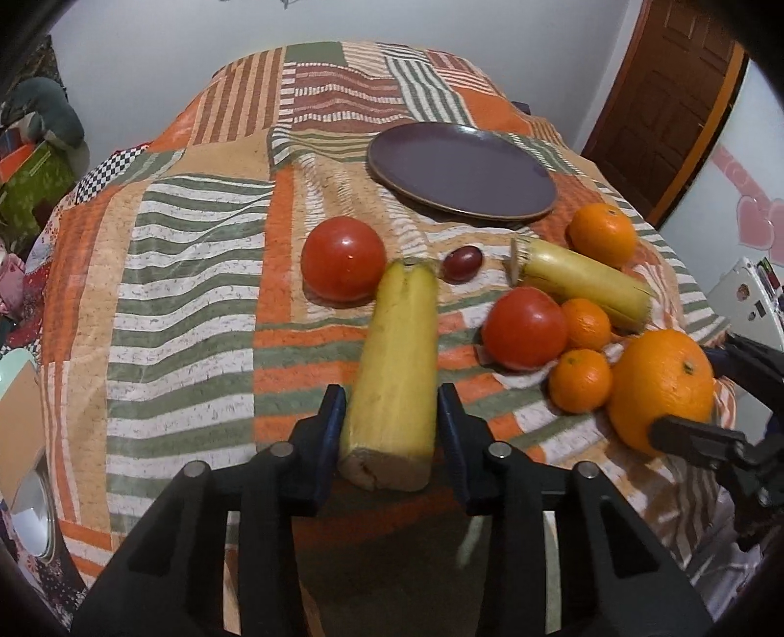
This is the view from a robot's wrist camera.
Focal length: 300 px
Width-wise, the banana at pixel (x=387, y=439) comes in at 30 mm.
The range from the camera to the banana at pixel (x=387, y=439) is 88 mm.
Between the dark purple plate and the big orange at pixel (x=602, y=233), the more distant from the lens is the dark purple plate.
